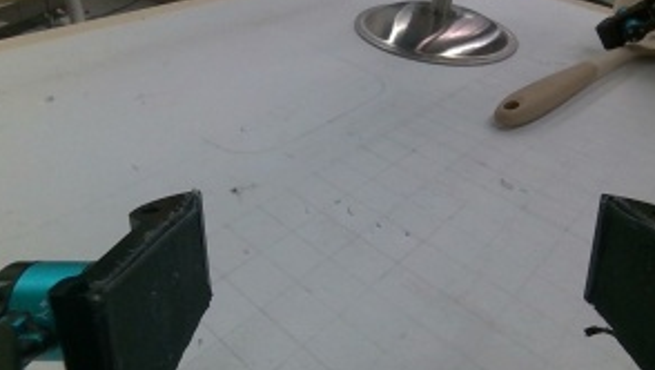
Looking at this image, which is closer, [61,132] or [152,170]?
[152,170]

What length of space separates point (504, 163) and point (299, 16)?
10.34 inches

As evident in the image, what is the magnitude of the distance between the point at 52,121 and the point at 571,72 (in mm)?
346

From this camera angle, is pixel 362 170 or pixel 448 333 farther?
pixel 362 170

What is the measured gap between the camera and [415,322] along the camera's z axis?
0.620 ft

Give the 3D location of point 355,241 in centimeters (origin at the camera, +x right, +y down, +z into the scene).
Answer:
(1.3, 2.6, 22.3)

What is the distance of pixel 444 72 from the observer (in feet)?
1.231

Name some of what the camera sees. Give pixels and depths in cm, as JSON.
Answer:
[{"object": "spoon", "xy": [555, 96], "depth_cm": 32.5}]

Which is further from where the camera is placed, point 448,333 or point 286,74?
point 286,74

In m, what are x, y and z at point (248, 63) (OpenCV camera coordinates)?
(-0.059, -0.091, 0.369)

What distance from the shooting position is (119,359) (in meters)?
0.067

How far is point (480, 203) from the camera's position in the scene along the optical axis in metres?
0.248

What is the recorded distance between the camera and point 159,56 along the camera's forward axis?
370mm

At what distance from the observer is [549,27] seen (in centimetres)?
47.5

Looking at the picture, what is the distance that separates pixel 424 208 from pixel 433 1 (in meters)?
0.275

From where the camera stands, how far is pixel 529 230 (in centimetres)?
23.4

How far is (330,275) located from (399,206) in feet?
0.194

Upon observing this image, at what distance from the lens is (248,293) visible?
198 millimetres
